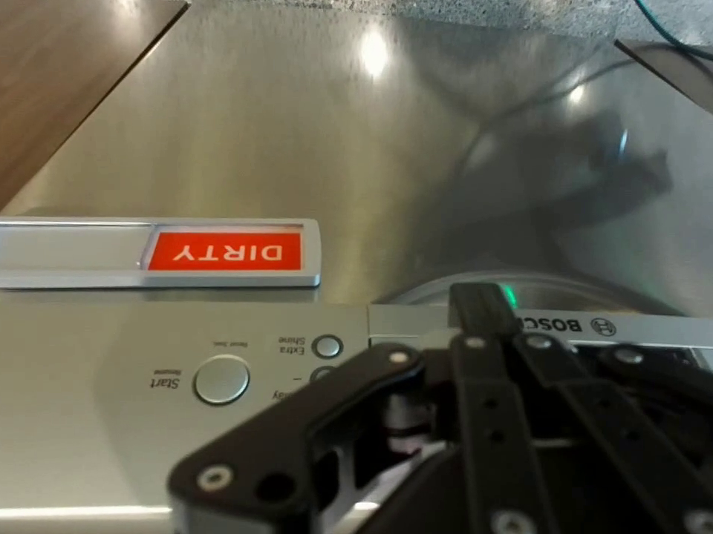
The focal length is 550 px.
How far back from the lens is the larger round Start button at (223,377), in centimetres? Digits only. 21.8
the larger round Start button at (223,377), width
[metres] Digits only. 0.022
